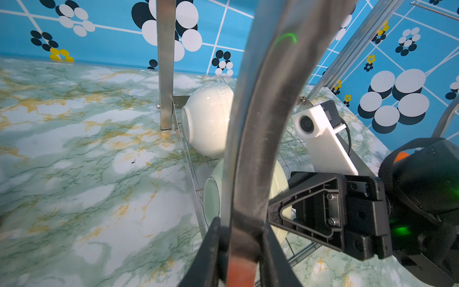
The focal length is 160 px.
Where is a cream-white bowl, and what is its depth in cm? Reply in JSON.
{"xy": [206, 110], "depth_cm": 21.9}
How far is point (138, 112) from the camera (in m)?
0.333
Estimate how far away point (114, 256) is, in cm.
19.2
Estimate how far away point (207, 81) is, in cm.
49.1
